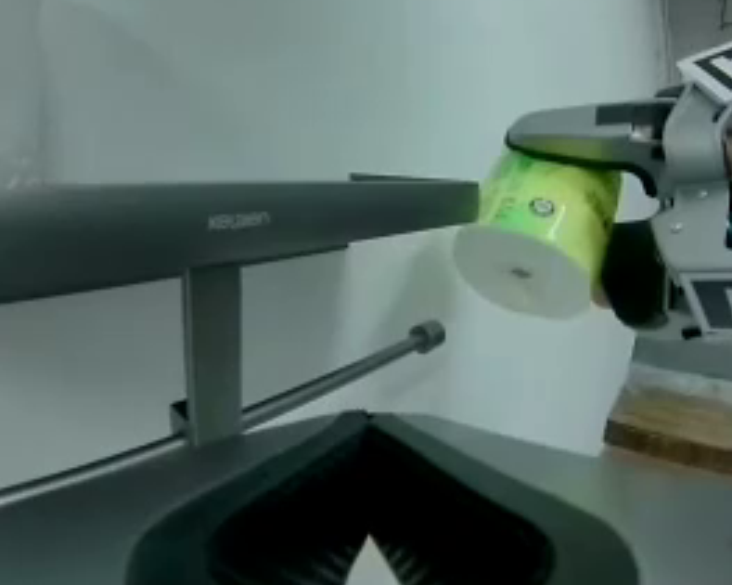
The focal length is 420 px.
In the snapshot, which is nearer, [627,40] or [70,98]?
[70,98]

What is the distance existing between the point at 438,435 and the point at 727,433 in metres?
1.81

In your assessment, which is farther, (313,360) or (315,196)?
(313,360)

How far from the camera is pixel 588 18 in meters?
0.64

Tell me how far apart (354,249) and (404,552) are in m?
0.20

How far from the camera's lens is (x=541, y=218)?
0.22 meters

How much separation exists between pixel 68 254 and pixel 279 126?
0.533ft

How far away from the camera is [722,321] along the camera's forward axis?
0.565ft

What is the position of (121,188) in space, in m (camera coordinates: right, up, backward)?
(-0.053, 0.021, -0.082)

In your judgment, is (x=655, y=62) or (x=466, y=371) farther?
(x=655, y=62)

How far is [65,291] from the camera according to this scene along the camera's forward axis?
0.257ft

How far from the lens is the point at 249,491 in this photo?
0.245 ft

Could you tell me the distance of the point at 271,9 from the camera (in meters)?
0.19

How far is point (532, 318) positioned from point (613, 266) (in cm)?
33.7

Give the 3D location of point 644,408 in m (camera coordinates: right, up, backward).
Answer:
(1.084, -0.487, -1.487)

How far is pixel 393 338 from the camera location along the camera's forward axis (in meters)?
0.33

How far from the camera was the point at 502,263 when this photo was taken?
251 mm

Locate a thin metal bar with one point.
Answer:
(90, 469)
